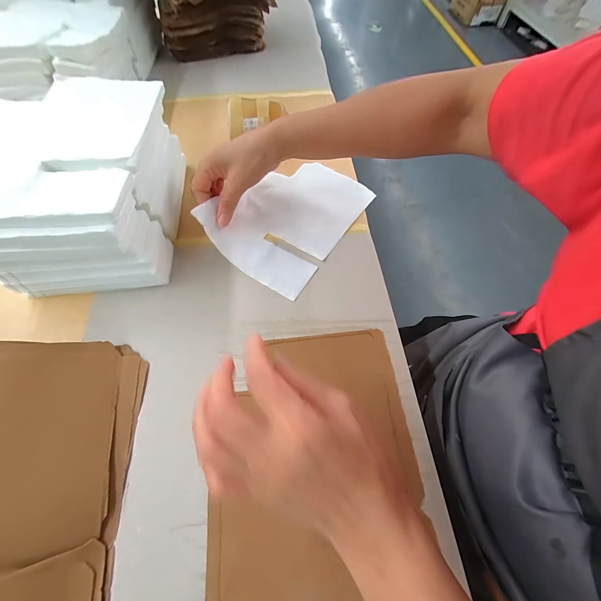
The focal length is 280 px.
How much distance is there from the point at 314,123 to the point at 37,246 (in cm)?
31.7

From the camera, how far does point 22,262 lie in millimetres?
290

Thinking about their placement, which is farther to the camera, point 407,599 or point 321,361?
point 321,361

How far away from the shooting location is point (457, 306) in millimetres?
1195

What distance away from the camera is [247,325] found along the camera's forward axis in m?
0.333

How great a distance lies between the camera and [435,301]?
122.3 cm

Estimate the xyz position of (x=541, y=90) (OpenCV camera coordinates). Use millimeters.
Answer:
(190, -165, 219)

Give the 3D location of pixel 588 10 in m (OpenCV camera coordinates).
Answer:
(1.744, -1.756, 1.686)

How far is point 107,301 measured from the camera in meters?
0.347

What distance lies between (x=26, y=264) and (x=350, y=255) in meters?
0.366

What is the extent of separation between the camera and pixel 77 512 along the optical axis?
238 mm

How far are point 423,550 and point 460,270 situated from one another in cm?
126.0

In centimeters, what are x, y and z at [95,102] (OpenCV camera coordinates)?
(-26.6, -25.7, 36.1)

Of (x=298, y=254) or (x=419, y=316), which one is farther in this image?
(x=419, y=316)

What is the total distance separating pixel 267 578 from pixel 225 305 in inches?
10.17

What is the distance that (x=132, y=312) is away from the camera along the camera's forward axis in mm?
337

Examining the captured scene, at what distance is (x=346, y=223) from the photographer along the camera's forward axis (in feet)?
1.319

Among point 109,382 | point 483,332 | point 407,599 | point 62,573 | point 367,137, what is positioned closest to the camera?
point 407,599

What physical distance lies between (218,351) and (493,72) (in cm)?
40.6

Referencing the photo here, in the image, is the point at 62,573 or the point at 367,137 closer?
the point at 62,573

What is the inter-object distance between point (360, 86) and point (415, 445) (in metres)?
2.466

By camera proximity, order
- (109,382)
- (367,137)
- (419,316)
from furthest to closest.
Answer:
(419,316)
(367,137)
(109,382)

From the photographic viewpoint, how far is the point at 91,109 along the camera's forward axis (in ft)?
1.192
